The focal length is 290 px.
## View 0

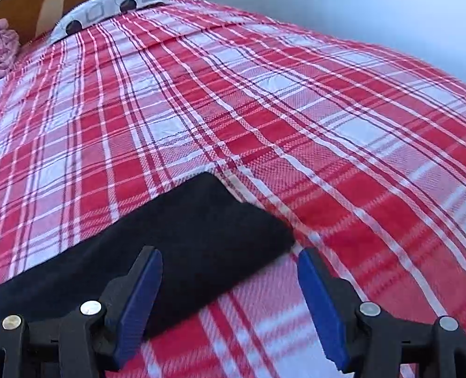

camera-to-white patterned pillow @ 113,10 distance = 101.8 cm
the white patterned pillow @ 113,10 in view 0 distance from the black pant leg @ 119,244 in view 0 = 125.0 cm
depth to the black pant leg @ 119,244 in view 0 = 20.8 cm
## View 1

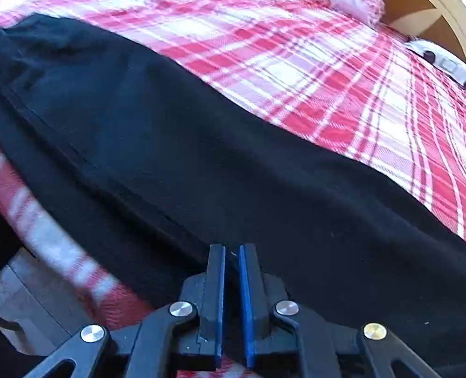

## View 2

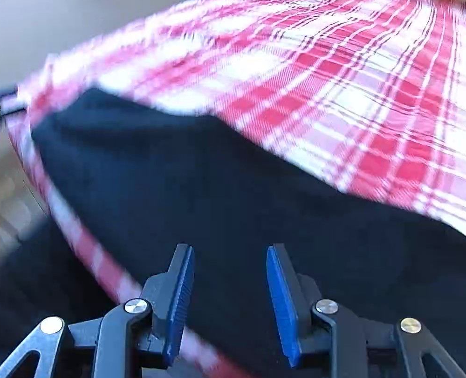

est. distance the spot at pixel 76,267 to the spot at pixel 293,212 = 27.9 cm
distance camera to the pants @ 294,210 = 21.3 cm
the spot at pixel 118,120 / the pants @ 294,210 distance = 22.0 cm
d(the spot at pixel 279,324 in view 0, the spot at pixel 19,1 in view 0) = 180.8 cm
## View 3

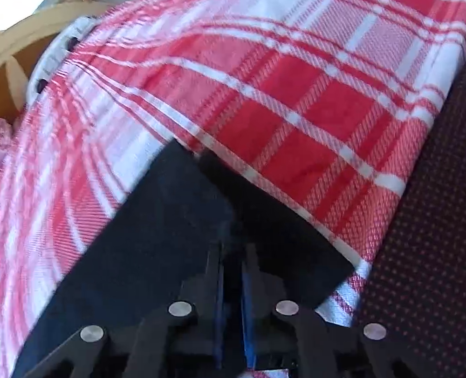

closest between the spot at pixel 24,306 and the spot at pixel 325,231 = the spot at pixel 325,231
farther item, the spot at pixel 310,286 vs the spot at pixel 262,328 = the spot at pixel 310,286
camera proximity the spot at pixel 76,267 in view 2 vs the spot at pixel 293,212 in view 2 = the spot at pixel 293,212 in view 2
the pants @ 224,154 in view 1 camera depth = 18.1 cm
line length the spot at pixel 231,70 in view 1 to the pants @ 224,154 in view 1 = 17.9 cm
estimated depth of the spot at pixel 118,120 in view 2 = 30.3 cm
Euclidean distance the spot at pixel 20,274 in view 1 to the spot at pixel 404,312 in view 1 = 91.5 cm
